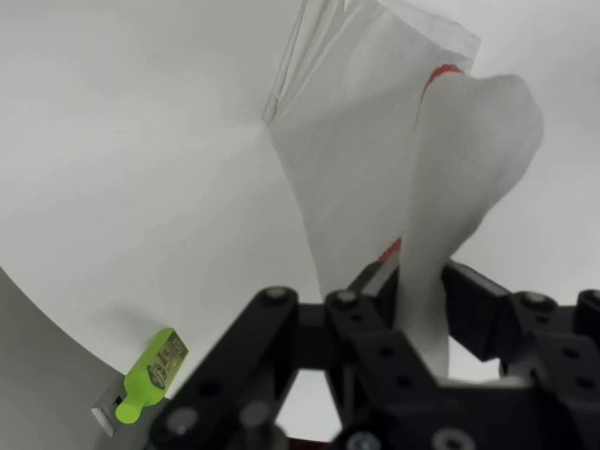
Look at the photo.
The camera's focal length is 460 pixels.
Prompt: what depth is point column 505, row 415 at
A. 0.043 m
B. 0.297 m
C. 0.156 m
D. 0.082 m
Response: D

Prompt: Compute the depth of point column 537, row 64 in camera coordinates.
A. 0.101 m
B. 0.201 m
C. 0.400 m
Response: C

Prompt: Distance of the towel seen at column 471, row 144 from camera < 0.3 m?
A. Yes
B. No
Response: A

Prompt: Say the depth of point column 5, row 39.
A. 0.127 m
B. 0.478 m
C. 0.198 m
D. 0.308 m
Response: B

